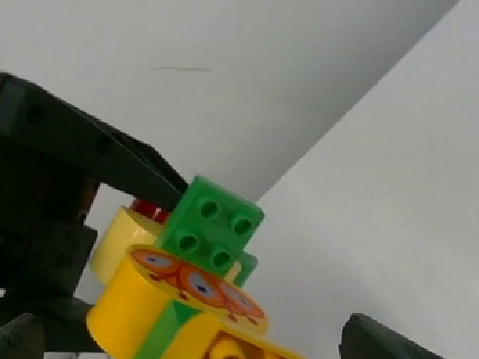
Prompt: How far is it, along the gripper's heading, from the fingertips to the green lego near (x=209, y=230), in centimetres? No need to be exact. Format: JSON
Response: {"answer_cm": 7}

